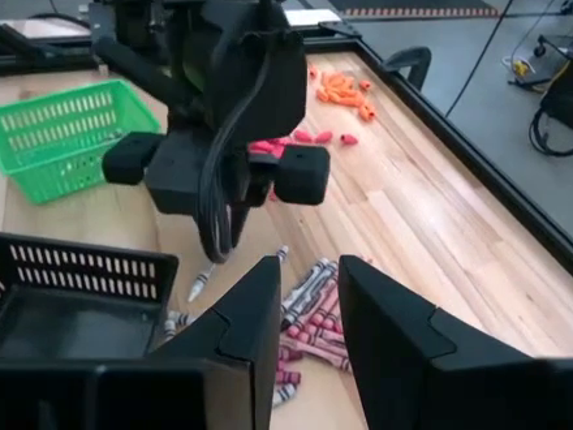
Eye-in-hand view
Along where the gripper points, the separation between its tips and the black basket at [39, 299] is 7.8 inches.
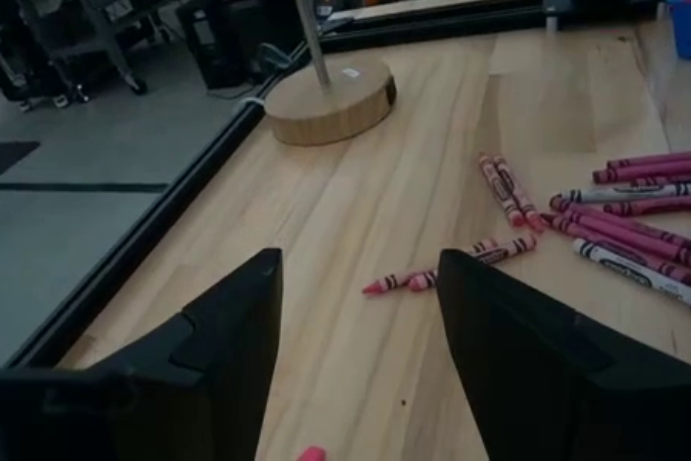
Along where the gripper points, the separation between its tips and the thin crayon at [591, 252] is 6.6 inches.
